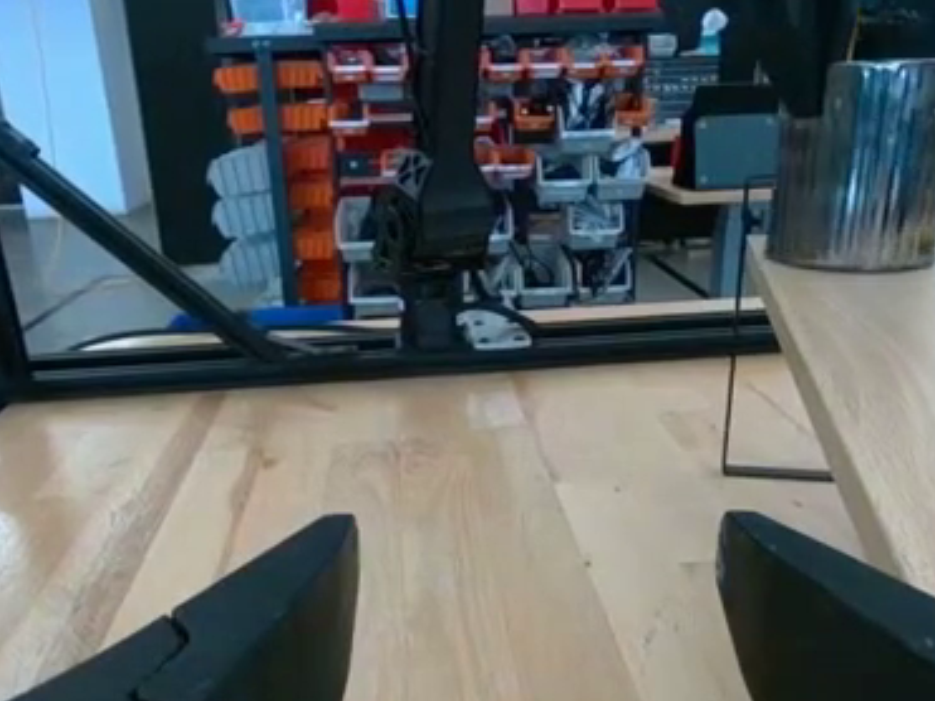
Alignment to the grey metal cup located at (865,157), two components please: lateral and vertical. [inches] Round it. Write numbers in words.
Six inches right, one inch up.
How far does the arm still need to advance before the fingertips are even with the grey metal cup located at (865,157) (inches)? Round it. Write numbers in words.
Ten inches.
